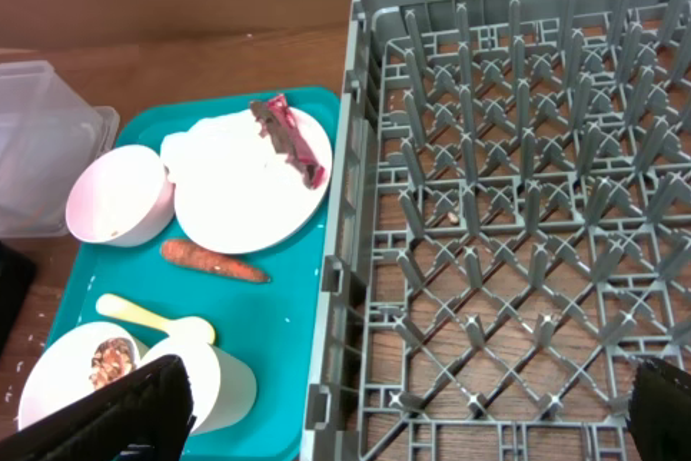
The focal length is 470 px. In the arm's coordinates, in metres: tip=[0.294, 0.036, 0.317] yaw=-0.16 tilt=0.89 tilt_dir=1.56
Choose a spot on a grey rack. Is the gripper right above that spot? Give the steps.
Grey rack: pixel (600, 206)
Where the gripper would land: (478, 420)
Gap right in the image ≈ 0.110 m
Gap up in the image ≈ 0.160 m
Image right, in the arm's axes = (cos(yaw), sin(yaw)) = (cos(-0.16), sin(-0.16)) = (0.987, -0.159)
Image up, in the arm's axes = (-sin(yaw), cos(yaw)) = (0.159, 0.987)
Move = gap right × image right + gap up × image up = 0.110 × (0.987, -0.159) + 0.160 × (0.159, 0.987) = (0.134, 0.140) m
Target = tip + move = (0.294, 0.036) + (0.134, 0.140) = (0.428, 0.176) m
Distance to move = √(0.134² + 0.140²) = 0.194 m
Lined up (within 0.02 m)? 0.194 ≥ 0.02, so no
